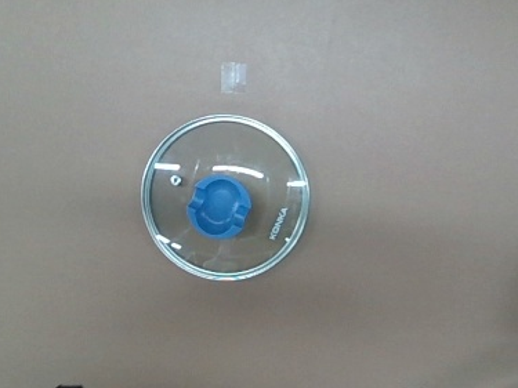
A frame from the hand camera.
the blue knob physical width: 5.4 centimetres.
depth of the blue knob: 50.6 centimetres.
